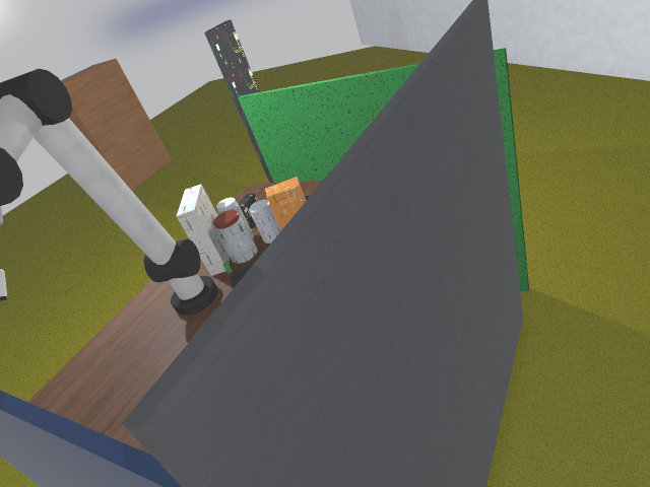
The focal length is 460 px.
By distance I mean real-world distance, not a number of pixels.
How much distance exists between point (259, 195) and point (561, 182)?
147.0 centimetres

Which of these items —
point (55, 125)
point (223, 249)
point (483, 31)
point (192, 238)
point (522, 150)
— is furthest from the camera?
point (522, 150)

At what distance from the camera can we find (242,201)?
151.0cm

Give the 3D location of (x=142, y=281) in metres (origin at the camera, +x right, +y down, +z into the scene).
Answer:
(-1.070, 0.224, 2.729)

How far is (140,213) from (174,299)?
29.3 centimetres

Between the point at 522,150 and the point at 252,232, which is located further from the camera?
the point at 522,150

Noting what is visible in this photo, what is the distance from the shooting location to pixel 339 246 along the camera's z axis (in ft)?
1.789

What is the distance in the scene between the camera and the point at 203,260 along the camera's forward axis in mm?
1334

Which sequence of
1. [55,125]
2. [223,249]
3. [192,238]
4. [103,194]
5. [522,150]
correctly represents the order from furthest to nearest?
[522,150]
[223,249]
[192,238]
[103,194]
[55,125]

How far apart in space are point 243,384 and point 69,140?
734mm

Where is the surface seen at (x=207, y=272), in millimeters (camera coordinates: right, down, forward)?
(-351, 87, 1391)

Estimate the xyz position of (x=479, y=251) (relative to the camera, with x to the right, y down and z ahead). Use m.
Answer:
(0.367, 0.018, 1.101)

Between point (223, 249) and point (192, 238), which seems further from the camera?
point (223, 249)

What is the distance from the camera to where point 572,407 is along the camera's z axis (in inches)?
52.88

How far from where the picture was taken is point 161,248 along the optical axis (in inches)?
44.82

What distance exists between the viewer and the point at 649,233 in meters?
1.785

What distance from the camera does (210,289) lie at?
4.104 ft

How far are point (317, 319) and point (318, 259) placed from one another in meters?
0.066

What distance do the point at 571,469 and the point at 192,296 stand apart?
1.093 m

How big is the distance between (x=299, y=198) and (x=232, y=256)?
26.4 centimetres

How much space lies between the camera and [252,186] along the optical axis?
180.3 centimetres

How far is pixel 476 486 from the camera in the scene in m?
1.154
